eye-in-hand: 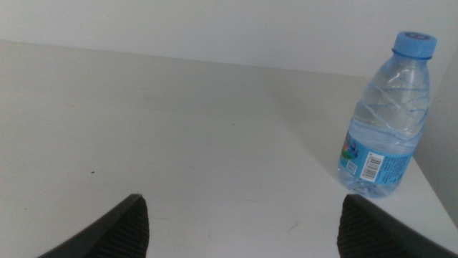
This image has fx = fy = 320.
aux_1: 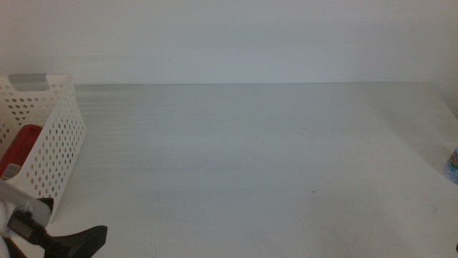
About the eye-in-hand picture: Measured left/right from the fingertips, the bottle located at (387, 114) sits 13.6 cm right.
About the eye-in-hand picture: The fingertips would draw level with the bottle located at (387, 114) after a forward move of 18.2 cm.
